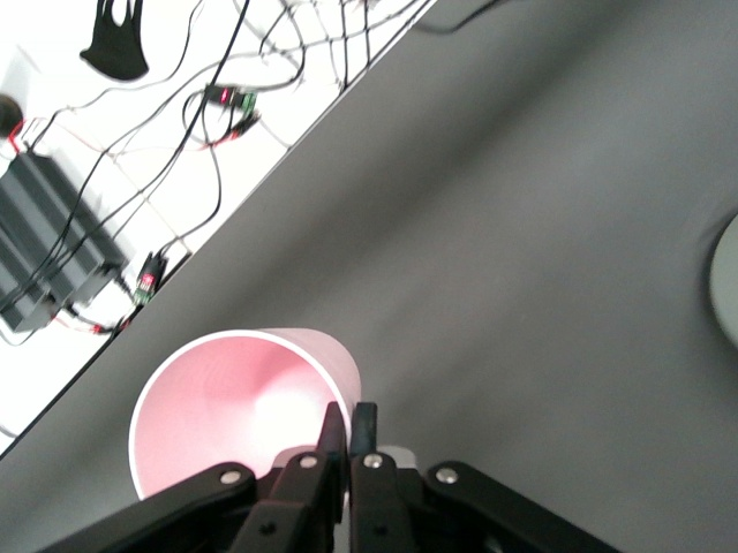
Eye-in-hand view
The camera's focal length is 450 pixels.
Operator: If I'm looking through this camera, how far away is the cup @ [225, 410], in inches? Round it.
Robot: Roughly 7in
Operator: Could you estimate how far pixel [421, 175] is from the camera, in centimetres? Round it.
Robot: Roughly 63cm
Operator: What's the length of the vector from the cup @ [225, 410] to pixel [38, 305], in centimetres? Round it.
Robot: Roughly 73cm
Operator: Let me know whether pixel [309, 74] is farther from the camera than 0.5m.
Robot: Yep
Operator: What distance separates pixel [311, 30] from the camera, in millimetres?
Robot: Roughly 645mm
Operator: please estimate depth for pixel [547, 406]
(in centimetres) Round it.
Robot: Roughly 61cm
